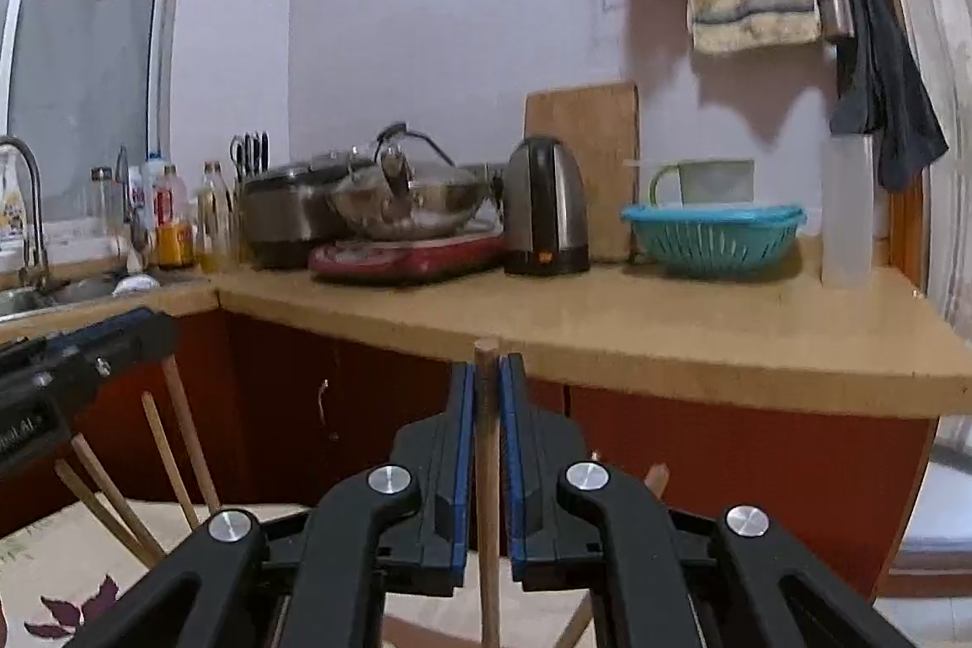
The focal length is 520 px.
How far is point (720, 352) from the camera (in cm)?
41.7
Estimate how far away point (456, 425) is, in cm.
9.7
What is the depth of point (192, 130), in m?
1.376
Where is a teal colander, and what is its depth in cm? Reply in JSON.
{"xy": [707, 241], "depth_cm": 68.9}
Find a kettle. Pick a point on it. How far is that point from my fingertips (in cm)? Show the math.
Where the fingertips would meet: at (489, 392), depth ~ 12.9 cm
Kettle: at (543, 184), depth ~ 81.5 cm
Forward = object depth - fingertip depth = 81.5 - 12.9 = 68.6 cm
Right of the fingertips ~ 9.2 cm
Down from the fingertips ~ -13.9 cm
Distance = sqrt(forward**2 + right**2 + down**2) = sqrt(68.6**2 + 9.2**2 + (-13.9)**2) = 70.6 cm
